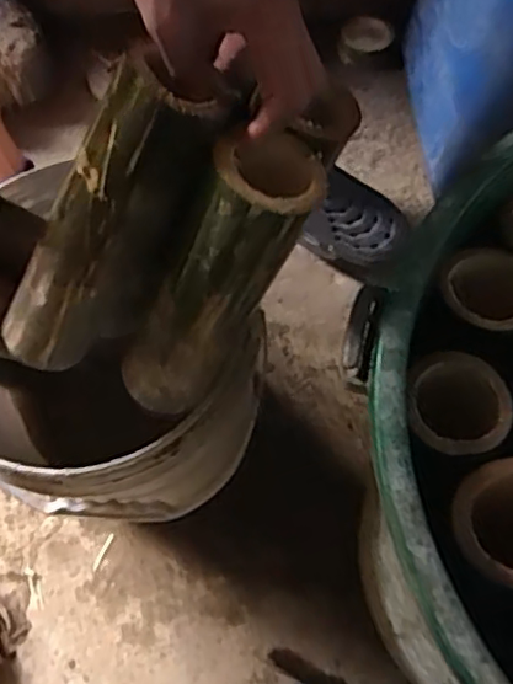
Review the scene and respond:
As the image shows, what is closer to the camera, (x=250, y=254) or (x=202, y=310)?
(x=250, y=254)

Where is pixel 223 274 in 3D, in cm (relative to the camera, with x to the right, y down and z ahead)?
(-1.9, -3.8, 42.6)

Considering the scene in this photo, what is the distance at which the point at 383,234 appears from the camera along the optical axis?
92.5 cm

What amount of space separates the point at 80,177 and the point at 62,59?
775 mm

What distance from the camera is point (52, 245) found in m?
0.456

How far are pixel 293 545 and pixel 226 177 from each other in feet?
1.979

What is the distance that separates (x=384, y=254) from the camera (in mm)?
922

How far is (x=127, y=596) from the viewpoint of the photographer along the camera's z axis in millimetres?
882

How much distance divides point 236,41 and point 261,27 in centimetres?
5.6

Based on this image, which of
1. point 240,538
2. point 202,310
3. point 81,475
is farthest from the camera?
point 240,538

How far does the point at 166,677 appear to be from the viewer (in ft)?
2.755

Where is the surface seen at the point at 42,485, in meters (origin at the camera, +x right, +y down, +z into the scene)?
(-0.173, 0.115, 0.607)

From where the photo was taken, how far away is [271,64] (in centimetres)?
37.3

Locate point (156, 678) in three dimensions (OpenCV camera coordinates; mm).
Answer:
(-109, 365, 841)

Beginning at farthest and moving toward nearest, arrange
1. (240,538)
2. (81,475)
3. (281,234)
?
(240,538) > (81,475) > (281,234)

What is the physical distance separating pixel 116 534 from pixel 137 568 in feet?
0.157

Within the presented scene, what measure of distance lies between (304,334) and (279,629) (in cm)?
35.2

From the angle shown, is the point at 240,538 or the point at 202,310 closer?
the point at 202,310

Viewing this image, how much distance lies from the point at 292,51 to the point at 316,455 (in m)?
0.631

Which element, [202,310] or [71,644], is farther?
[71,644]

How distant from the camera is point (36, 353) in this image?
0.512 m

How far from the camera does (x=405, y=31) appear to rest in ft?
3.395

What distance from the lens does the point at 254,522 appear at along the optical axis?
911 millimetres
